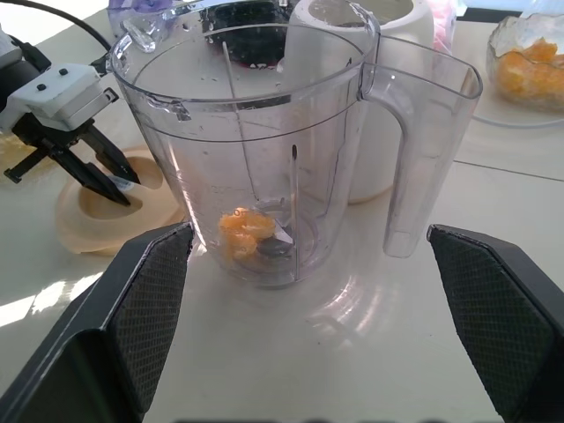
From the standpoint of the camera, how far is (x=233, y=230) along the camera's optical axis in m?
0.22

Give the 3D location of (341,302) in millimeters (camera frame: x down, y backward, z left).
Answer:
(71, -266, -48)

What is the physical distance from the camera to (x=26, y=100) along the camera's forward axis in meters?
0.23

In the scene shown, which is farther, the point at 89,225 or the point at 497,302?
the point at 89,225

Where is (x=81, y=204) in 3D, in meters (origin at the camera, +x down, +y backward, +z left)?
(-0.006, -0.328, 0.188)

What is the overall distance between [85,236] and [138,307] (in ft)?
0.93

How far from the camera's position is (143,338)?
0.216 feet

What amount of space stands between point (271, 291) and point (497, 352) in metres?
0.21

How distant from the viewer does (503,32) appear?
445 mm

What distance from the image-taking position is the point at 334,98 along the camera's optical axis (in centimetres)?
14.1

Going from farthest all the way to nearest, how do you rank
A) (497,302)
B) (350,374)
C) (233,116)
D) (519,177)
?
(519,177) > (350,374) > (233,116) > (497,302)

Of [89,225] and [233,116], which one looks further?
[89,225]

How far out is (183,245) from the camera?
90mm

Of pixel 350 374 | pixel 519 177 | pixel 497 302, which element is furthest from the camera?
pixel 519 177

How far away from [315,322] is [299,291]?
0.03 m

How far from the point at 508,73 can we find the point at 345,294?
1.091 ft

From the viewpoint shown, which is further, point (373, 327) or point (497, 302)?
point (373, 327)

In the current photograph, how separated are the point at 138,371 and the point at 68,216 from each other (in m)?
0.31

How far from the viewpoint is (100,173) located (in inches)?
12.64

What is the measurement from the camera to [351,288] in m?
0.27

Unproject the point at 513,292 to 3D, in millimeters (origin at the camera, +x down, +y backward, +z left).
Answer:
(15, -65, -44)

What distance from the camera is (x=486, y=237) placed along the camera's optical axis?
0.262ft
